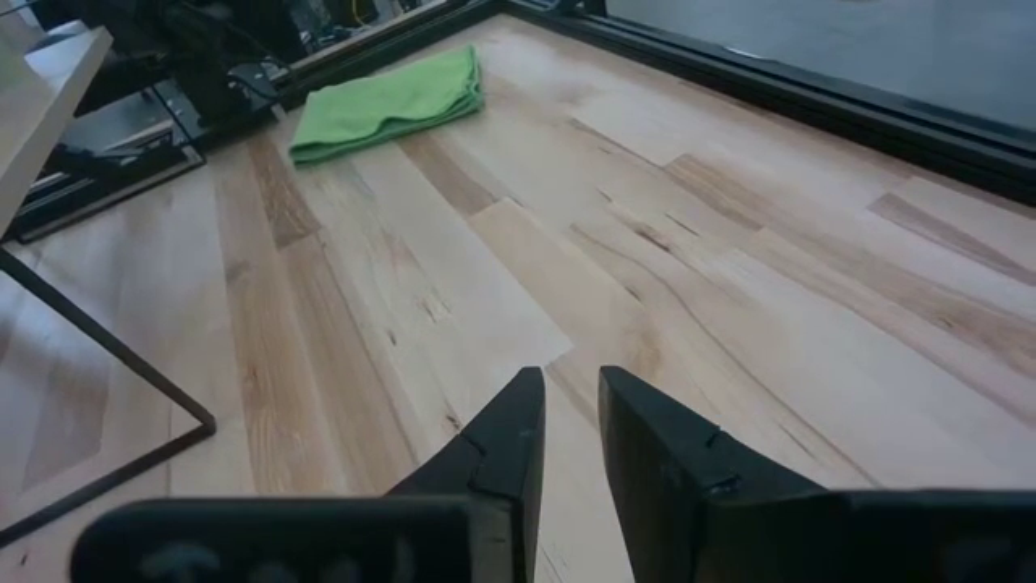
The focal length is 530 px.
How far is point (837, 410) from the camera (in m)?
0.217
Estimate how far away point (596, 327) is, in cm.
28.0
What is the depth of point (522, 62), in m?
0.552
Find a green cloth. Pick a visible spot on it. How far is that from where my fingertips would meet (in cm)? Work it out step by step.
Where the fingertips would meet: pixel (570, 383), depth: about 10.9 cm
Green cloth: pixel (361, 112), depth: about 53.1 cm
Ahead = object depth - fingertip depth = 53.1 - 10.9 = 42.2 cm
Right of the fingertips: about -17.0 cm
Down from the fingertips: about -20.2 cm
Total distance = sqrt(ahead^2 + right^2 + down^2) = sqrt(42.2^2 + (-17.0)^2 + (-20.2)^2) = 49.8 cm
